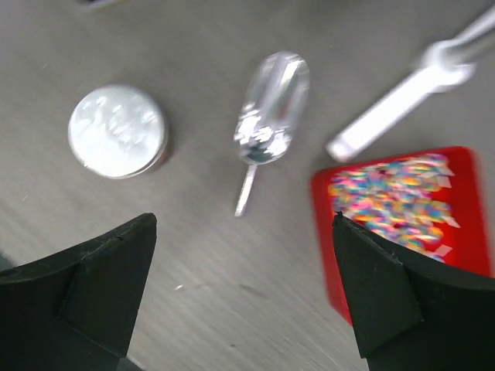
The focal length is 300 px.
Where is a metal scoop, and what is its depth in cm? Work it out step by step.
Location: (277, 90)
Endpoints: (235, 215), (291, 52)
Span in the image = √((291 − 235)² + (215 − 52)²) = 172 px
Physical span ≈ 18.6 cm
Depth = focal length × physical span / span in the image = 300 × 18.6 / 172 = 32.4 cm
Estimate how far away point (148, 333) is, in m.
0.347
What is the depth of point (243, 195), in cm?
34.1
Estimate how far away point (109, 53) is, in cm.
33.6
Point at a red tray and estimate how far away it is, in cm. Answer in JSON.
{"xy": [468, 241], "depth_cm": 38.2}
